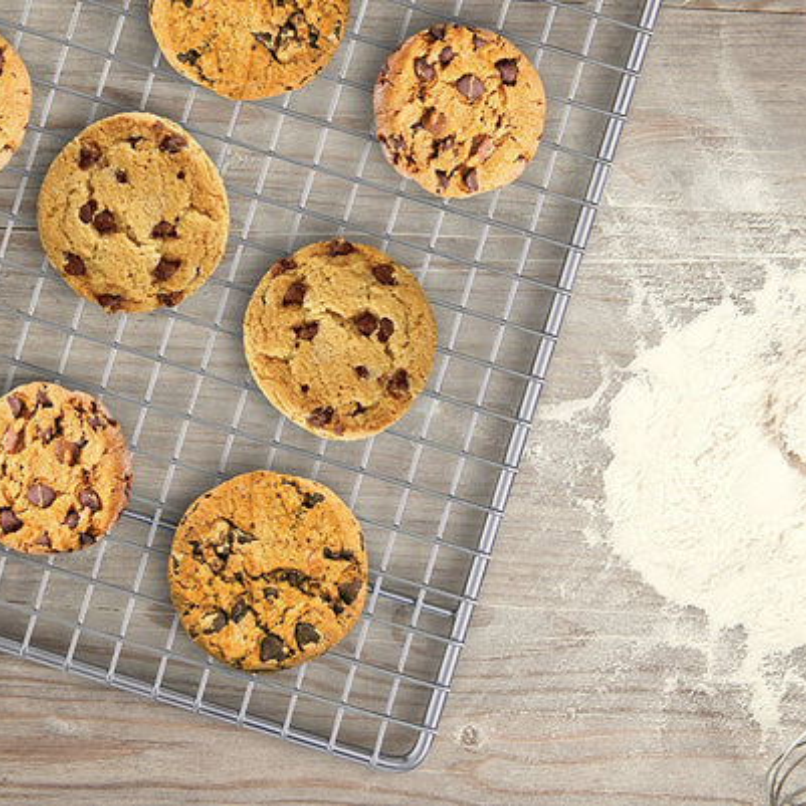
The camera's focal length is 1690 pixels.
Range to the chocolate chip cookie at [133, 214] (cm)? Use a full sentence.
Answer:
The distance between the lens and the chocolate chip cookie at [133, 214] is 56.1 cm.
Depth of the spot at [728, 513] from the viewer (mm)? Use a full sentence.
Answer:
The spot at [728, 513] lies at roughly 596 mm from the camera.
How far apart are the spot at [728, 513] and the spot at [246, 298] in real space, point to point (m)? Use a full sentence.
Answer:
The vector from the spot at [728, 513] to the spot at [246, 298] has a length of 0.184 m.
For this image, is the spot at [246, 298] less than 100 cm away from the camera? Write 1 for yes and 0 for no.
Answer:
1
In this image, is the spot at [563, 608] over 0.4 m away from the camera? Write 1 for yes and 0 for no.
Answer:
1
